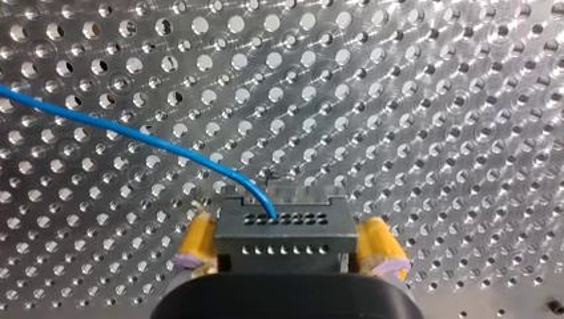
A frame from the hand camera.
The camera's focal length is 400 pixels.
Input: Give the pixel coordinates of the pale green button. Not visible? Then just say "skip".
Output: skip
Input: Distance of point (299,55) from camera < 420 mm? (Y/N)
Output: Y
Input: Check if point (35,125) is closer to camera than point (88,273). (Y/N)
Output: Y
